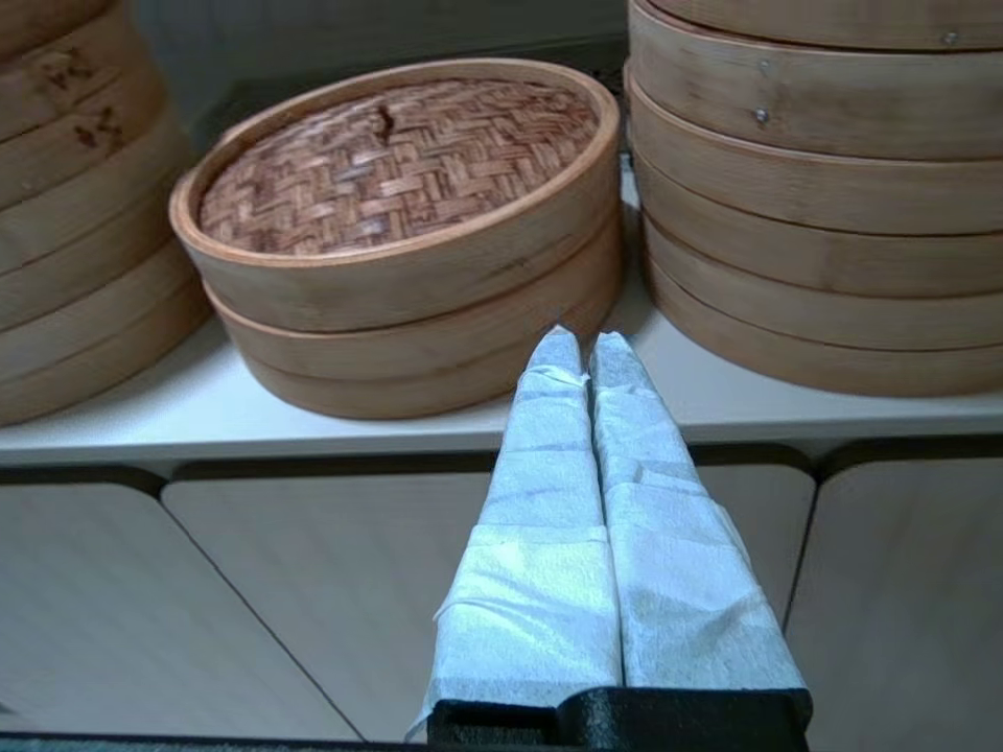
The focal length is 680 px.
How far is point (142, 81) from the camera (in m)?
0.421
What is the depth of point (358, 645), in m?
0.593
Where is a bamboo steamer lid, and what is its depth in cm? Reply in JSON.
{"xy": [395, 196], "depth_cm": 35.7}
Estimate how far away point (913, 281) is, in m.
0.301
